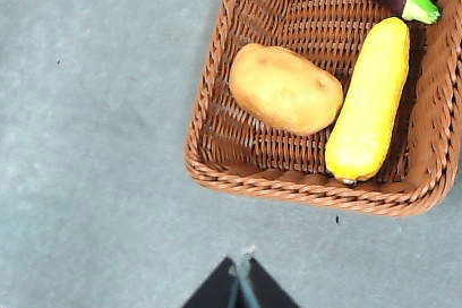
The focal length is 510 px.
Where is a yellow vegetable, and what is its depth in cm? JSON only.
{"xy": [356, 151], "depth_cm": 35.7}
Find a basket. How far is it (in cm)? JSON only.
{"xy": [280, 1], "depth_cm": 45.8}
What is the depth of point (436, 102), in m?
0.352
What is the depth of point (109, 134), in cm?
49.5
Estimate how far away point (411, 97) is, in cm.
39.9
